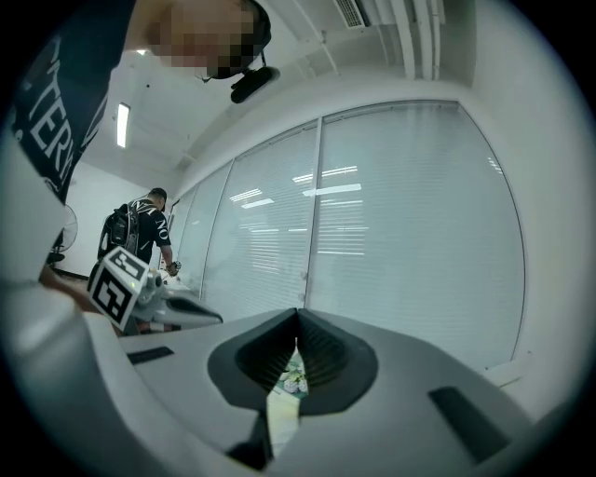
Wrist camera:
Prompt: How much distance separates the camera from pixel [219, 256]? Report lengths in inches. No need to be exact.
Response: 43 inches

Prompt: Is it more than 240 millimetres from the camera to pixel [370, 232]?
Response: Yes

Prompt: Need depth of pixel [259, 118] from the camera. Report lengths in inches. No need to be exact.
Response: 55 inches

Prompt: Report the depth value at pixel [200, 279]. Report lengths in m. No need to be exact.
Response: 1.19 metres

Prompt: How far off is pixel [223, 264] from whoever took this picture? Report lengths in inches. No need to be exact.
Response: 42 inches

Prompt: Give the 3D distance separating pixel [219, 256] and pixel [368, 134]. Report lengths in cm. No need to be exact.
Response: 142 centimetres

